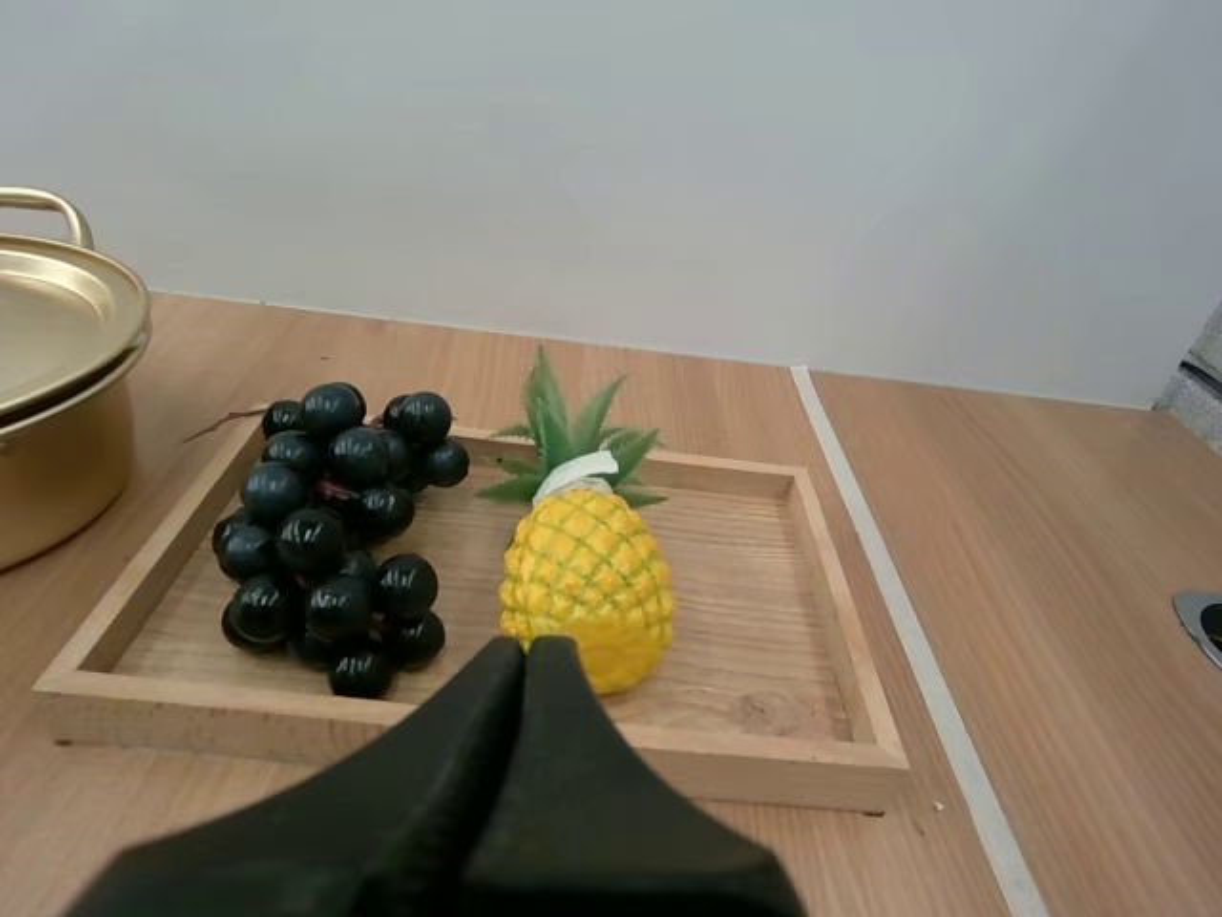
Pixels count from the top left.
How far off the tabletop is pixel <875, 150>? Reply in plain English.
Measured up from the tabletop, pixel <875, 150> is at 141 mm.
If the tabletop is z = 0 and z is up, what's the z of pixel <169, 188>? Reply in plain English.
Relative to the tabletop, the height of pixel <169, 188> is 68 mm.
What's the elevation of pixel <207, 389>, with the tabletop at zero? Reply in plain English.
Measured up from the tabletop, pixel <207, 389> is at 0 mm.
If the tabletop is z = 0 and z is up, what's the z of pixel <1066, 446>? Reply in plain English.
Pixel <1066, 446> is 0 mm above the tabletop.
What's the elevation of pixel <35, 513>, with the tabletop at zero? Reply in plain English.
Relative to the tabletop, the height of pixel <35, 513> is 25 mm.
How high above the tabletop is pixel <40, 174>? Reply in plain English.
Relative to the tabletop, the height of pixel <40, 174> is 67 mm.
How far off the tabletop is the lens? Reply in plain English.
The camera is 220 mm above the tabletop.
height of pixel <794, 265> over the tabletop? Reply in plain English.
Relative to the tabletop, the height of pixel <794, 265> is 68 mm.
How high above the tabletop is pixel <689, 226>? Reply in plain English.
Measured up from the tabletop, pixel <689, 226> is at 83 mm.
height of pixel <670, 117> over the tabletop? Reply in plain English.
Pixel <670, 117> is 143 mm above the tabletop.
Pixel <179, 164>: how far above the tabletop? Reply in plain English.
Measured up from the tabletop, pixel <179, 164> is at 83 mm.
